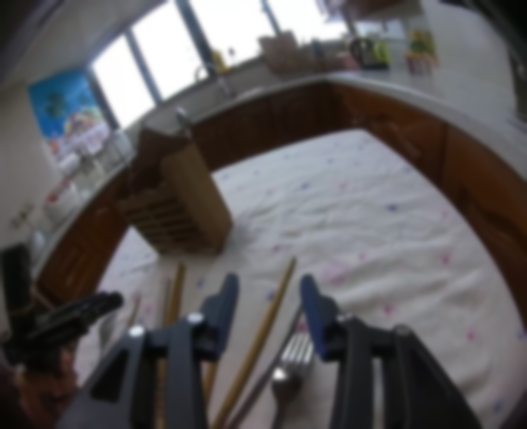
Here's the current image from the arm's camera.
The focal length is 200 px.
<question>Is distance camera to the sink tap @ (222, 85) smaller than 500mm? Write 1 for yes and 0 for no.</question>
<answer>0</answer>
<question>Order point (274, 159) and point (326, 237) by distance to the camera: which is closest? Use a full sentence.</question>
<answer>Of point (274, 159) and point (326, 237), the shallower in depth is point (326, 237).</answer>
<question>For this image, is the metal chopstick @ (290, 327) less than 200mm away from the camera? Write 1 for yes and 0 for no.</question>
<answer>1</answer>
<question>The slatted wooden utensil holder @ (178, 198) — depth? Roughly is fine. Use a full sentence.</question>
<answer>The estimated depth of the slatted wooden utensil holder @ (178, 198) from the camera is 189mm.</answer>
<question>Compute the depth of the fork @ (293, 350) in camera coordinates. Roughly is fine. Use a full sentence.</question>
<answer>The distance between the camera and the fork @ (293, 350) comes out to 128mm.</answer>
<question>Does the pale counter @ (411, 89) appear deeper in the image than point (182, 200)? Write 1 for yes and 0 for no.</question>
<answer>1</answer>
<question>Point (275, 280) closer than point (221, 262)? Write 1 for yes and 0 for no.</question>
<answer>1</answer>
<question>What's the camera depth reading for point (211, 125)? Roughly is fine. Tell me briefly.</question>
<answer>The camera sees point (211, 125) at a depth of 991mm.</answer>
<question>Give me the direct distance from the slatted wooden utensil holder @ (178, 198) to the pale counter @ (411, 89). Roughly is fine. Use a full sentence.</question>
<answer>Measured in 3D, the distance from the slatted wooden utensil holder @ (178, 198) to the pale counter @ (411, 89) is 414mm.</answer>
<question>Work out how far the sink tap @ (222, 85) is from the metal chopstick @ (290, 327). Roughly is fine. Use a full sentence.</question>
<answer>As the crow flies, the sink tap @ (222, 85) to the metal chopstick @ (290, 327) is 1522mm.</answer>
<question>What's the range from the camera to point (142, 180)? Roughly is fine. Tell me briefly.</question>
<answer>Point (142, 180) appears at a camera distance of 205mm.</answer>
